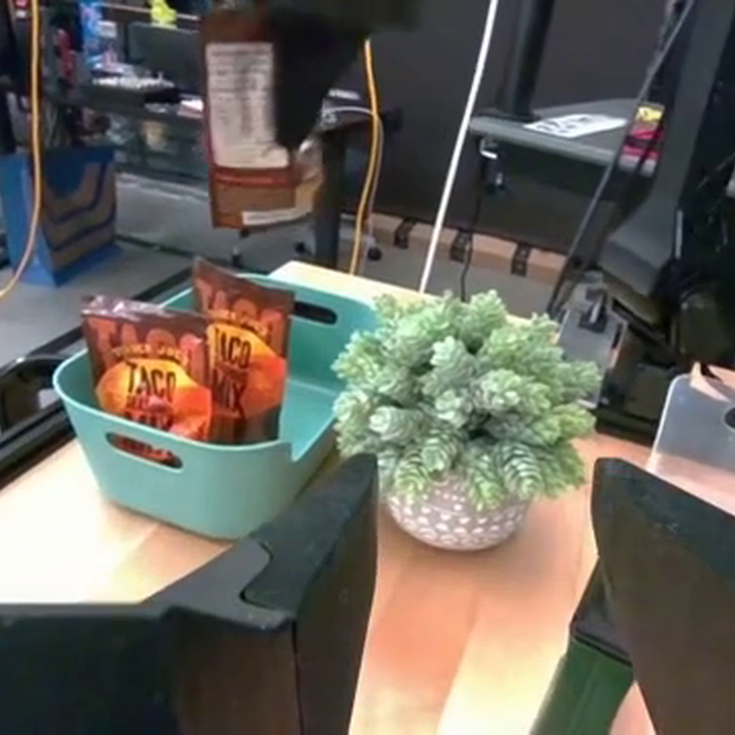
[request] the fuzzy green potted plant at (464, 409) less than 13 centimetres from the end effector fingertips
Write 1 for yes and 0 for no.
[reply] 0
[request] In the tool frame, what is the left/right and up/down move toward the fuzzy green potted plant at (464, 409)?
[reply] right: 1.6 centimetres and down: 7.3 centimetres
